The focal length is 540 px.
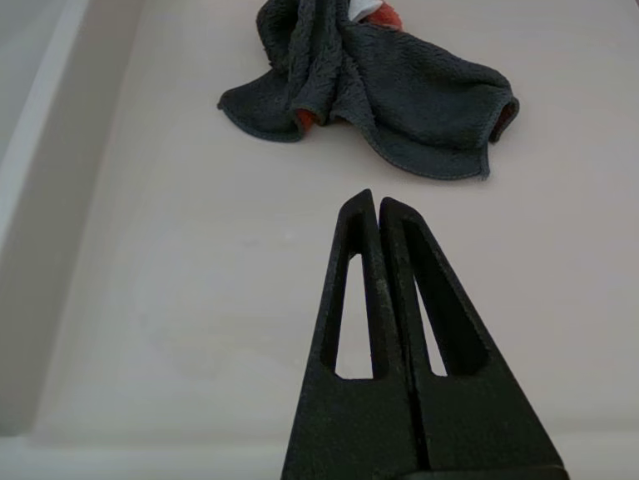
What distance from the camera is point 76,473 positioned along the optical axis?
245 millimetres

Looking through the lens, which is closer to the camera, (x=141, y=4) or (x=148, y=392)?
(x=148, y=392)

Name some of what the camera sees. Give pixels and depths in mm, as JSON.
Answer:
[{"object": "bare counter", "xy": [274, 282], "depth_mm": 289}, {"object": "towel", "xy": [375, 82], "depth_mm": 316}]

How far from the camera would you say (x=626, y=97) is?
34.1 cm

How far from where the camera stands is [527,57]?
0.361 meters

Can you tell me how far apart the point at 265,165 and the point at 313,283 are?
8.5 cm

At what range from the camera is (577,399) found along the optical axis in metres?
0.249

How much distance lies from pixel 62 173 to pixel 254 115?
0.115 meters

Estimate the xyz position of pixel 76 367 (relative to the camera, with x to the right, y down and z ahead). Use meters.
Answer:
(-0.121, 0.064, 0.273)

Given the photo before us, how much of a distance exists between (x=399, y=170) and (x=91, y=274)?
18.4cm

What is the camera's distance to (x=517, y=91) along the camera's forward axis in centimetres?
34.6

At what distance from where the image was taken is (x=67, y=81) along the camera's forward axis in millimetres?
301

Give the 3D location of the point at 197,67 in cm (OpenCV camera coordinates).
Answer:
(-8.4, -11.9, 37.2)

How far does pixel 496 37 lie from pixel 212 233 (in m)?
0.241

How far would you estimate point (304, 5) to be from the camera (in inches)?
12.52

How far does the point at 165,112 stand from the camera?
35.2 cm

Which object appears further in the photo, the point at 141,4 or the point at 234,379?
the point at 141,4
